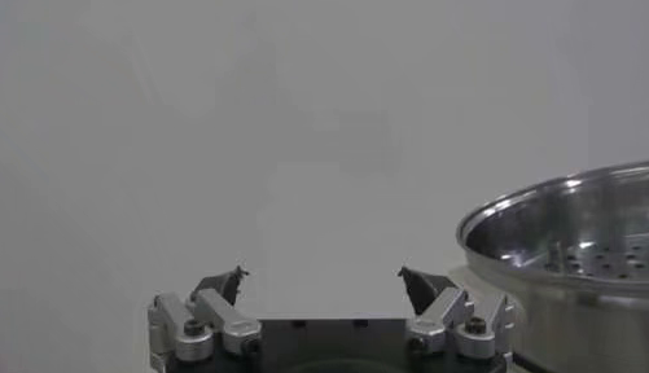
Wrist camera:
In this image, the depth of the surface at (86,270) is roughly 0.621 meters.
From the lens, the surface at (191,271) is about 0.642 meters away.
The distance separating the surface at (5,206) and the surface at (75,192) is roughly 0.103 meters.
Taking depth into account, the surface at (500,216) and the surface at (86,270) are 0.574 meters apart.
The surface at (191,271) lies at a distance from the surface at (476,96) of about 0.506 meters.
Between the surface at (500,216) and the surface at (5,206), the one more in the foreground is the surface at (500,216).
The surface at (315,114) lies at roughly 0.627 meters from the camera.
